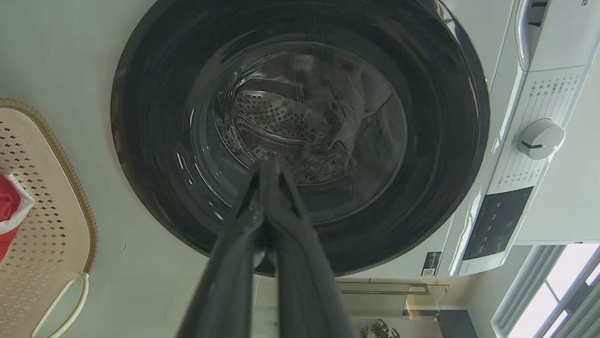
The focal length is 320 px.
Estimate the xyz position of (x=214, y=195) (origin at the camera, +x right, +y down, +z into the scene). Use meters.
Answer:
(-0.144, 0.045, 0.530)

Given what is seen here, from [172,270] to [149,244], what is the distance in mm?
85

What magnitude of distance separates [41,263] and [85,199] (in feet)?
0.426

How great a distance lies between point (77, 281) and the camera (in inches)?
19.32

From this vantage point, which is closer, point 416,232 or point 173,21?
point 173,21

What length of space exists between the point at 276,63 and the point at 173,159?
0.684ft

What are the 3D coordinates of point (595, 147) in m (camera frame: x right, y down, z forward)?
(0.471, -0.035, 0.537)

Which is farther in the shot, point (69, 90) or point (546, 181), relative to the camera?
point (546, 181)

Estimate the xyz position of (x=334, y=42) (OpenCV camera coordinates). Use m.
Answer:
(0.043, -0.155, 0.390)

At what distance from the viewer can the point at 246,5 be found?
1.155 ft

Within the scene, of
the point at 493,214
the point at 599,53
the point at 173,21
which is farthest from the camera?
the point at 493,214

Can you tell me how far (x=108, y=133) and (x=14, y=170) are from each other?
0.488ft

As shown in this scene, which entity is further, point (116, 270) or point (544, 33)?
point (116, 270)

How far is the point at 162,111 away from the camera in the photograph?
16.46 inches

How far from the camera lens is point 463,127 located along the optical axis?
413 millimetres

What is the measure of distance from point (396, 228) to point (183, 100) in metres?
0.376

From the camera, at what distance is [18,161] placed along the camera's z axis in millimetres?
413

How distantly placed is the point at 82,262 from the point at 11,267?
0.355 feet

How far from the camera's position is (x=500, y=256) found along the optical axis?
25.43 inches

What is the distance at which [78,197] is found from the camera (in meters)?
0.461

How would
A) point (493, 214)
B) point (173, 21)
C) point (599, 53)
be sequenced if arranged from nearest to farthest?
point (173, 21), point (599, 53), point (493, 214)

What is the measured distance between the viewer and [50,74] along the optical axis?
1.306 feet

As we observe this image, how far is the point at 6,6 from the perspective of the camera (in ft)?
1.141
